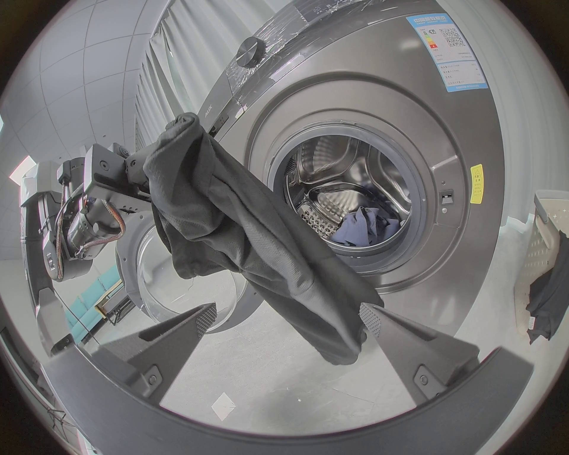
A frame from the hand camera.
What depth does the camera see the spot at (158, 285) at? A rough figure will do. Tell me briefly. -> The estimated depth of the spot at (158, 285) from the camera is 0.33 meters.
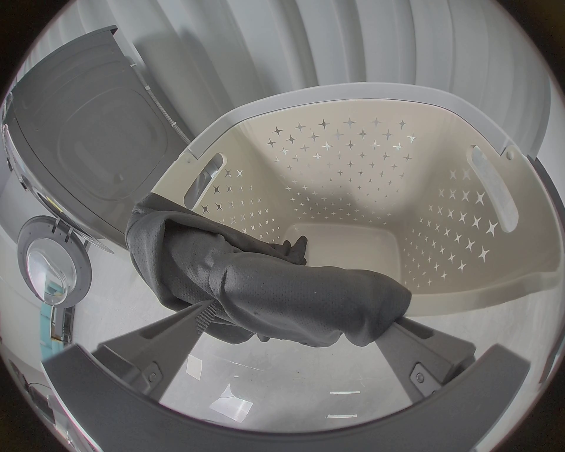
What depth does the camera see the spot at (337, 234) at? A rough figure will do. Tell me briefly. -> The estimated depth of the spot at (337, 234) from the camera is 0.42 meters.
